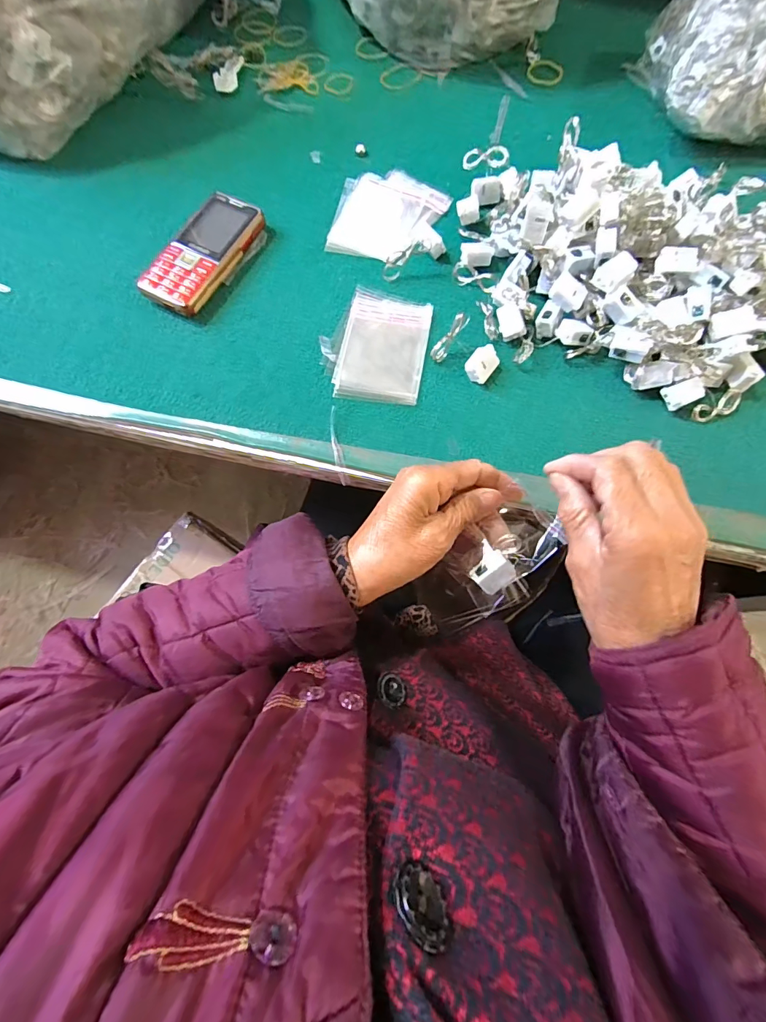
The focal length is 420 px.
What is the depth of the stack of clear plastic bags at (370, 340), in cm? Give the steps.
Opposite edges: (382, 296), (363, 399)
Physical span across the view: about 9.1 cm
Apparent span = sqrt((382 - 363)^2 + (399 - 296)^2) = 105 px
Distance from the camera = focal length * physical span / apparent span = 420 * 9.1 / 105 = 36.4 cm
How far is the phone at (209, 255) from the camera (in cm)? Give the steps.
Opposite edges: (251, 205), (159, 305)
Physical span across the view: about 12.4 cm
Apparent span = sqrt((251 - 159)^2 + (305 - 205)^2) = 136 px
Distance from the camera = focal length * physical span / apparent span = 420 * 12.4 / 136 = 38.3 cm
